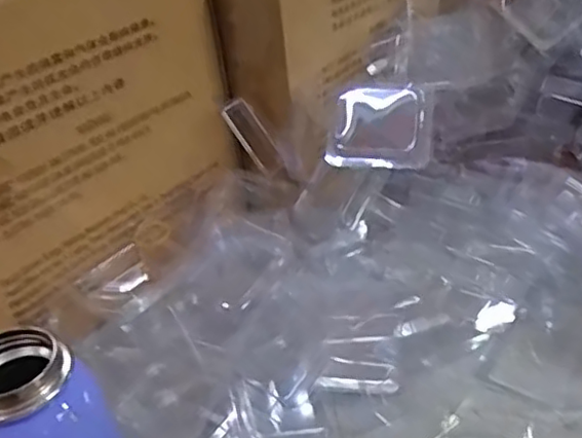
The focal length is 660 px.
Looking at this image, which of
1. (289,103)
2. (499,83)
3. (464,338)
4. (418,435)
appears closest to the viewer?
(418,435)

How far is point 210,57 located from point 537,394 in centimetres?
38.8

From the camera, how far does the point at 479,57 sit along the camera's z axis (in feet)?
2.11

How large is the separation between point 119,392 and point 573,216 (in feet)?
1.41

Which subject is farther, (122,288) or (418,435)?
(122,288)

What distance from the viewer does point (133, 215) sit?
0.59 m

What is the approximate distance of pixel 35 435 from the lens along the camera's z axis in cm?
34.7

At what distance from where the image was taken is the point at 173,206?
0.62 m

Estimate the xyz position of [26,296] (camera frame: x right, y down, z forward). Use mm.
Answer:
(-204, 61, 529)

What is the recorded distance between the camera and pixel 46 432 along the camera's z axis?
1.147 feet

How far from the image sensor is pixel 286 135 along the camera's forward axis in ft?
1.94

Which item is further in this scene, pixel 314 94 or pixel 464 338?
pixel 314 94

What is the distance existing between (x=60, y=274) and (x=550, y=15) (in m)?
0.51

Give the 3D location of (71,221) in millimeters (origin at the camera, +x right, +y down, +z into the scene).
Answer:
(-173, 3, 543)

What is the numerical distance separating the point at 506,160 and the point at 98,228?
0.41m

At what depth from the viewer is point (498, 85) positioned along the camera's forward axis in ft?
2.13

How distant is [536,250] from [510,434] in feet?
0.66

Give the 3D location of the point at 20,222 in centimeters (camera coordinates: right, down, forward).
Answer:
(-19.8, 0.4, 50.6)

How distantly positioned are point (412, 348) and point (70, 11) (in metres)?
0.35

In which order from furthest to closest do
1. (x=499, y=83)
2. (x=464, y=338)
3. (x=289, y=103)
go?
(x=499, y=83) → (x=289, y=103) → (x=464, y=338)

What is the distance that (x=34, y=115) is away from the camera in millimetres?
492

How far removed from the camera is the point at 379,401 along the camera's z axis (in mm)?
473
